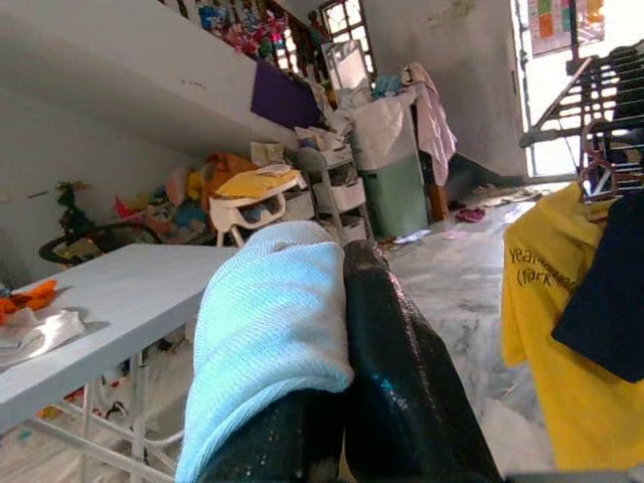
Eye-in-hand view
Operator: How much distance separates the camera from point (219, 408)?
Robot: ~5.6 cm.
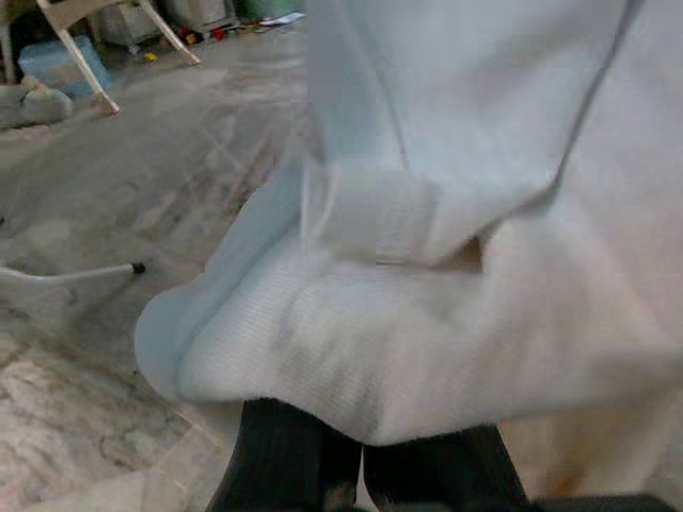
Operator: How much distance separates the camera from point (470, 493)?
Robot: ~7.6 cm.
